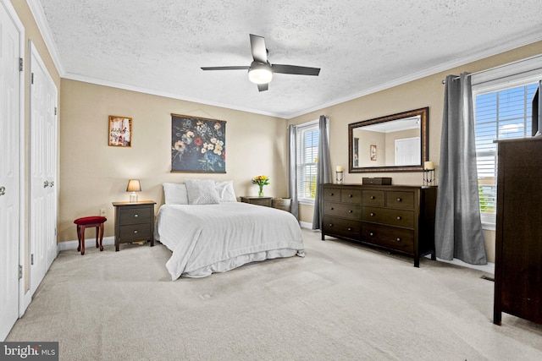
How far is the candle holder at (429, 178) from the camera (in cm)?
372.3
